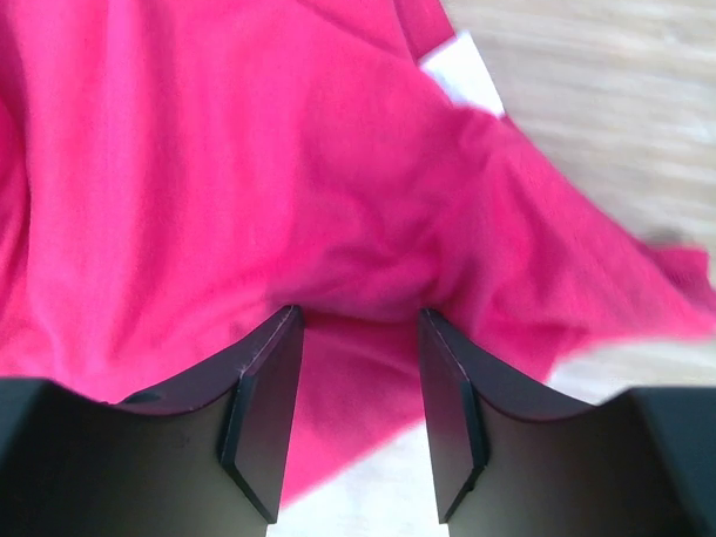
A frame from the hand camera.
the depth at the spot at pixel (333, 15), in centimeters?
14.5 centimeters
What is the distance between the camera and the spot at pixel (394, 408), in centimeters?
16.2 centimeters
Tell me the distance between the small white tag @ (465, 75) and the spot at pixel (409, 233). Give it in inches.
2.1 inches
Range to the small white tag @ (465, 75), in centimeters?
14.3 centimeters
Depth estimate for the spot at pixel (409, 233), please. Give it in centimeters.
14.9 centimeters
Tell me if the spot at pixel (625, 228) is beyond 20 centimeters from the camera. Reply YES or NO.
NO
